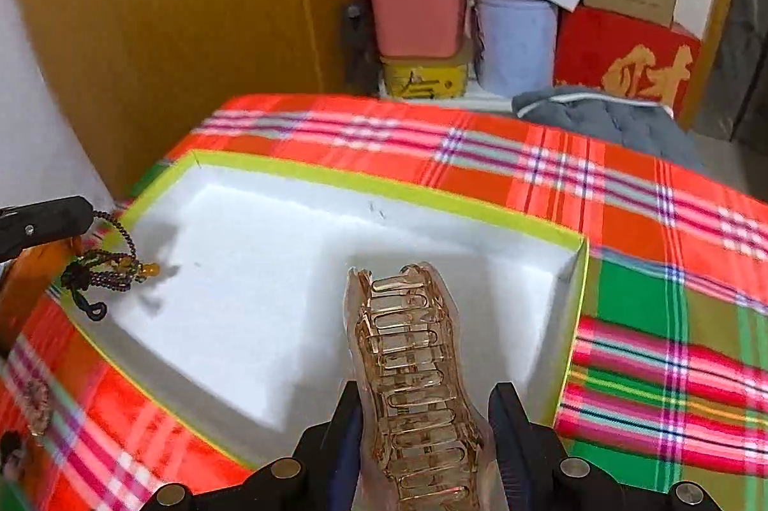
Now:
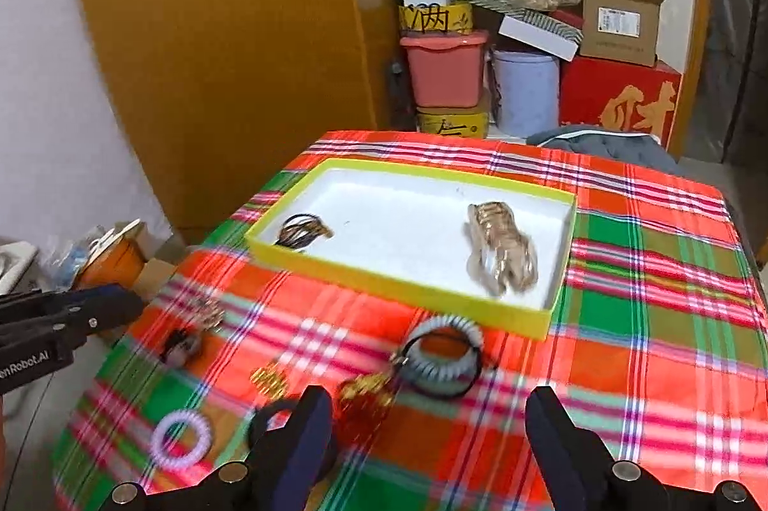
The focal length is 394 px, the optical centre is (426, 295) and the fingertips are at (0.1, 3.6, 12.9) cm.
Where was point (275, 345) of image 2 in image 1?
[93, 484]
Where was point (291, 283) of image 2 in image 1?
[115, 378]
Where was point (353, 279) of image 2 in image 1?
[172, 399]
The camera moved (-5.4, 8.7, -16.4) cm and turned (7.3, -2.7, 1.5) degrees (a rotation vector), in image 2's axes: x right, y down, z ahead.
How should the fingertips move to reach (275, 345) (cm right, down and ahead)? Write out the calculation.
Match in image 1: (93, 484)
Lens distortion: too large to triangulate
Depth by eye: about 29.4 cm
Right of the camera: about -12.0 cm
Down from the camera: about 3.9 cm
Offset = (right, down, depth) - fingertips = (-12.0, 3.9, 29.4) - (0.1, 3.6, 12.9) = (-12.1, 0.3, 16.5) cm
Is that point where the fingertips would close? no
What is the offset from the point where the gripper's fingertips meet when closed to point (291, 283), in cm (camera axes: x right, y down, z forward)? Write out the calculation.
Match in image 1: (115, 378)
Lens distortion: too large to triangulate
Depth by eye: about 33.9 cm
Right of the camera: about -12.1 cm
Down from the camera: about -1.0 cm
Offset = (right, down, depth) - fingertips = (-12.1, -1.0, 33.9) - (0.1, 3.6, 12.9) = (-12.2, -4.6, 21.0) cm
Is that point where the fingertips would close? no
